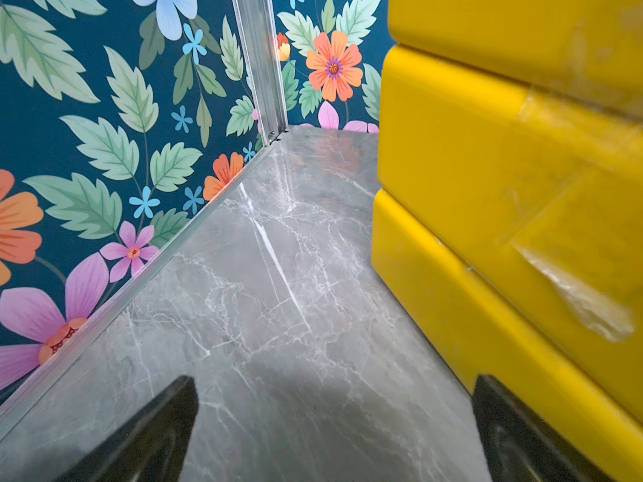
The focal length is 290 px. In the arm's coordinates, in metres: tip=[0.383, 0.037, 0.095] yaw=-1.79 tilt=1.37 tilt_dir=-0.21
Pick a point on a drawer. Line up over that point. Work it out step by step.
Drawer: pixel (602, 216)
Where the gripper would land: (344, 470)
Gap right in the picture: about 0.074 m
Gap up in the picture: about 0.019 m
Picture right, in the arm's axes = (cos(yaw), sin(yaw)) = (cos(-1.79), sin(-1.79)) = (-0.217, -0.976)
Picture up, in the arm's axes = (-sin(yaw), cos(yaw)) = (0.976, -0.217)
Move = gap right * picture right + gap up * picture up = 0.074 * (-0.217, -0.976) + 0.019 * (0.976, -0.217) = (0.002, -0.076) m
Goal = tip + move = (0.383, 0.037) + (0.002, -0.076) = (0.385, -0.039) m
Distance to move = sqrt(0.002^2 + (-0.076)^2) = 0.076 m
Lined up to begin with (within 0.02 m)? 0.076 >= 0.02, so no
